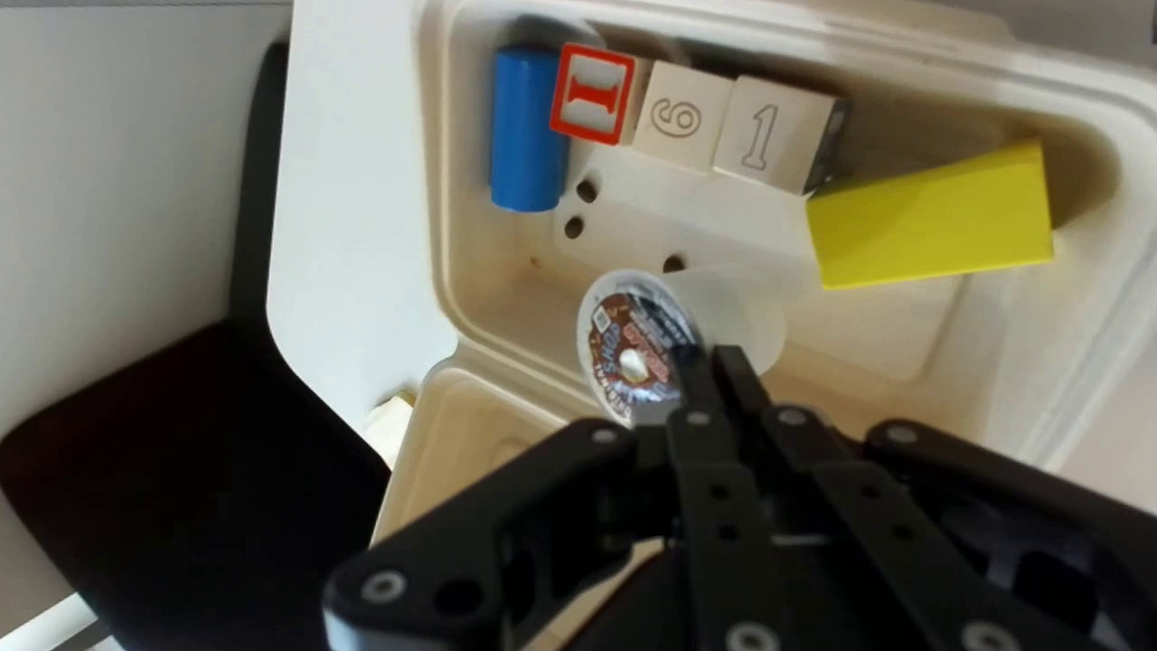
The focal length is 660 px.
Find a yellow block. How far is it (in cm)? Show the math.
Pixel: (935, 217)
Edge pixels: (922, 171), (938, 277)
Apparent size = √((938 − 922)² + (277 − 171)²) = 107 px
True size ≈ 3.0 cm
Depth = focal length × true size ÷ apparent size = 660 × 3.0 ÷ 107 = 18.5 cm
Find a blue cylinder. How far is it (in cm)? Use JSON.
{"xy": [527, 132], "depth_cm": 26.2}
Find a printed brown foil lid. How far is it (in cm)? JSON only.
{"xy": [623, 344], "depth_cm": 17.1}
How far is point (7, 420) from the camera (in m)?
0.876
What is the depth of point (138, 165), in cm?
78.3
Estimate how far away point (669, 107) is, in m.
0.215
